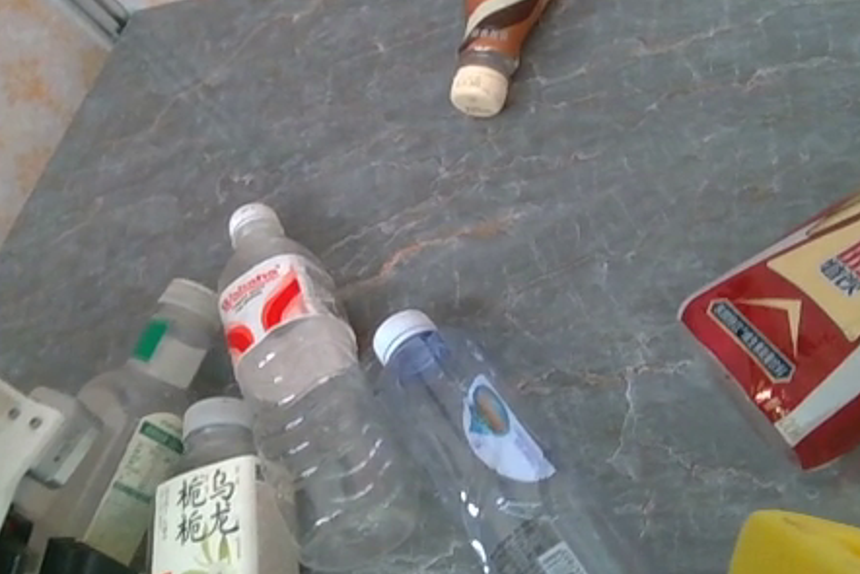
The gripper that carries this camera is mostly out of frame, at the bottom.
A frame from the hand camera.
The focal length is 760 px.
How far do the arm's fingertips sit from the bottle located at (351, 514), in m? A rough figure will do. ~0.29 m
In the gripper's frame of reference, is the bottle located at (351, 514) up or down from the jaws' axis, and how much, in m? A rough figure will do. down: 0.20 m
